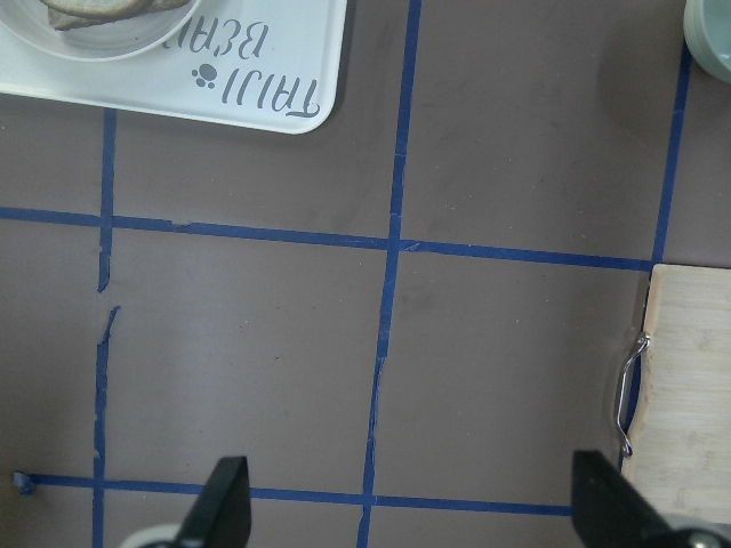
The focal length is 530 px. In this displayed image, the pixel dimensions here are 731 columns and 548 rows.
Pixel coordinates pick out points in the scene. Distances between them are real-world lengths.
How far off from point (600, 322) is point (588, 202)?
0.11m

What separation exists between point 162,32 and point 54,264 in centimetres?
21.1

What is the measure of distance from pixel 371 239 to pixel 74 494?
34.9 cm

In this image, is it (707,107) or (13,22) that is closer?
(13,22)

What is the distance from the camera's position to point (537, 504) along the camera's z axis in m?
0.49

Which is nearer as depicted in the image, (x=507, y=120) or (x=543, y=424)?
(x=507, y=120)

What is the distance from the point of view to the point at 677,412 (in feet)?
1.56

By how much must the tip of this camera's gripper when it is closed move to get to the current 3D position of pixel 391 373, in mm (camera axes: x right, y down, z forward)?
(9, 31, 311)

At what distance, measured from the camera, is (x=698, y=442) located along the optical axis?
18.89 inches

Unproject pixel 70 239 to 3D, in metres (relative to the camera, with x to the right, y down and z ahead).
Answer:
(-0.249, -0.029, 0.444)

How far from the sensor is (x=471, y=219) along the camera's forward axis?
456 mm

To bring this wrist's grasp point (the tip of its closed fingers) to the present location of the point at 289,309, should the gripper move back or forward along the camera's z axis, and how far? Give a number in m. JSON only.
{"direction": "forward", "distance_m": 0.300}

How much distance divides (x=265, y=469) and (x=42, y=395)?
203 mm

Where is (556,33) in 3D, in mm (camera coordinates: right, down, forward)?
(156, -199, 439)

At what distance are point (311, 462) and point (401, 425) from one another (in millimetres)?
88

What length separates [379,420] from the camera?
0.48 meters

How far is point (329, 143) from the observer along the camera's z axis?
44.4 cm

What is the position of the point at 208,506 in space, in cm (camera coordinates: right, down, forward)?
(-3.6, 5.2, 11.8)

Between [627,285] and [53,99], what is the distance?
1.677ft

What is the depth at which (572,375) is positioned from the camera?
47.8cm

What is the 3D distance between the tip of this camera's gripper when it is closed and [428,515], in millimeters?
371

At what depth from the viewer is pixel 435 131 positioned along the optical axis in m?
0.45

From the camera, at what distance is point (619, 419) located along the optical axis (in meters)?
0.48

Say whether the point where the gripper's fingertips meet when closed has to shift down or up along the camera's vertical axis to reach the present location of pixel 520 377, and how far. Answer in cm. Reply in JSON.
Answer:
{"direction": "down", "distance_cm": 3.5}
